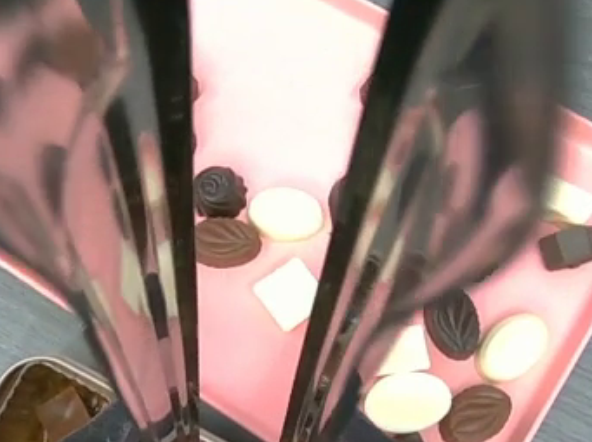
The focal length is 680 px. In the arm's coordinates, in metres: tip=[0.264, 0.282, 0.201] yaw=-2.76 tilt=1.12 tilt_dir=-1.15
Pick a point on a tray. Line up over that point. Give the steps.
Tray: at (285, 40)
Where the gripper would land: (272, 439)
Offset right in the image ≈ 0.007 m
Offset up in the image ≈ 0.210 m
Image right, in the arm's axes = (cos(yaw), sin(yaw)) = (cos(-2.76), sin(-2.76)) = (-0.928, -0.372)
Image up, in the arm's axes = (-sin(yaw), cos(yaw)) = (0.372, -0.928)
Move = offset right × image right + offset up × image up = 0.007 × (-0.928, -0.372) + 0.210 × (0.372, -0.928) = (0.072, -0.197) m
Goal = tip + move = (0.264, 0.282) + (0.072, -0.197) = (0.336, 0.085) m
Length of the move = √(0.072² + (-0.197)²) = 0.210 m
Lined up before the move (within 0.02 m)? 0.210 ≥ 0.02, so no
